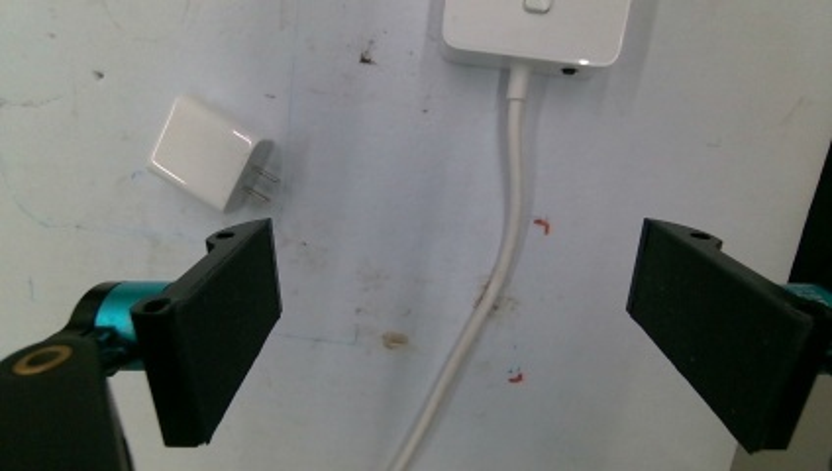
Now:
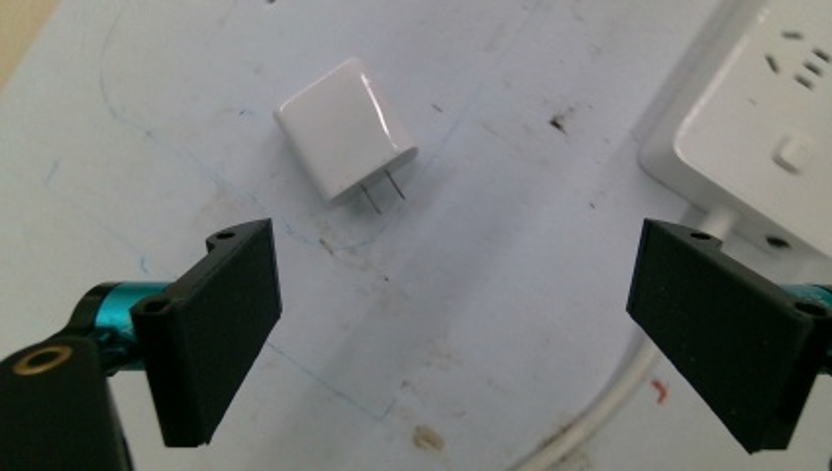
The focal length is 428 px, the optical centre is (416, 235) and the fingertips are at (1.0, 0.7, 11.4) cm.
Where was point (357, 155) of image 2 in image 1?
[224, 167]
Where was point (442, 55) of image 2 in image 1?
[252, 51]
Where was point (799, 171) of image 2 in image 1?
[547, 10]
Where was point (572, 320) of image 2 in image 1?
[454, 206]
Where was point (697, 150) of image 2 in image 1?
[463, 33]
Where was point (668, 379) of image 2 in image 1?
[546, 215]
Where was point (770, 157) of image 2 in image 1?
[522, 9]
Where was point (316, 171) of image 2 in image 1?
[202, 195]
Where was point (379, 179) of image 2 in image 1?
[256, 176]
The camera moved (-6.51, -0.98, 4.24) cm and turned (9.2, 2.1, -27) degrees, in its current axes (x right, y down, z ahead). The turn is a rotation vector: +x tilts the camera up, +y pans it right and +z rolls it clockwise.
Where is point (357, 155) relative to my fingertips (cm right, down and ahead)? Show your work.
Same point in image 1: (224, 167)
Lens distortion: small
Corrected for the turn = (224, 167) rotated by (-9.2, -2.1, 27) degrees = (247, 151)
Shift in x = 247 - 357 = -110 px
Pixels from centre = 247 - 416 = -169 px
Depth = (focal length * move right - pixels from centre * move ahead) / shift = (428 * (-6.51) - (-169) * 4.24) / (-110) = (-2786.28 - (-716.56)) / (-110) = -2069.72 / (-110) = 18.8 cm
Right of the camera = (x - centre x) * depth / focal length = (357 - 416) * 18.8 / 428 = -2.6 cm
Down from the camera = (y - centre y) * depth / focal length = (155 - 235) * 18.8 / 428 = -3.5 cm
Offset = (right, down, depth) - fingertips = (-2.6, -3.5, 18.8) - (1.0, 0.7, 11.4) = (-3.6, -4.2, 7.4) cm
Between the fingers? no
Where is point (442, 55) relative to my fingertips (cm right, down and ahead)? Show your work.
Same point in image 1: (252, 51)
Lens distortion: small
Corrected for the turn = (252, 51) rotated by (-9.2, -2.1, 27) degrees = (327, 70)
Shift in x = 327 - 442 = -115 px
Pixels from centre = 327 - 416 = -89 px
Depth = (focal length * move right - pixels from centre * move ahead) / shift = (428 * (-6.51) - (-89) * 4.24) / (-115) = (-2786.28 - (-377.36)) / (-115) = -2408.92 / (-115) = 20.9 cm
Right of the camera = (x - centre x) * depth / focal length = (442 - 416) * 20.9 / 428 = 1.3 cm
Down from the camera = (y - centre y) * depth / focal length = (55 - 235) * 20.9 / 428 = -8.8 cm
Offset = (right, down, depth) - fingertips = (1.3, -8.8, 20.9) - (1.0, 0.7, 11.4) = (0.3, -9.5, 9.5) cm
Between the fingers? no
